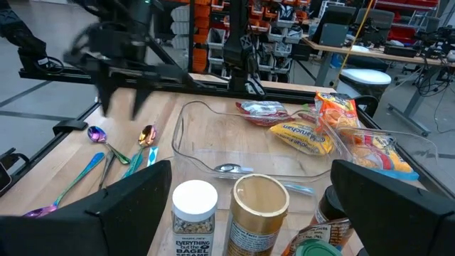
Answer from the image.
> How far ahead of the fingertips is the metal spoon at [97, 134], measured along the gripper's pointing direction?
32.7 centimeters
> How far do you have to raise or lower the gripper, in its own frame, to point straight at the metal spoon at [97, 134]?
11.6 centimeters down
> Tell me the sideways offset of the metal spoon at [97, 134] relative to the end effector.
27.6 centimeters to the left
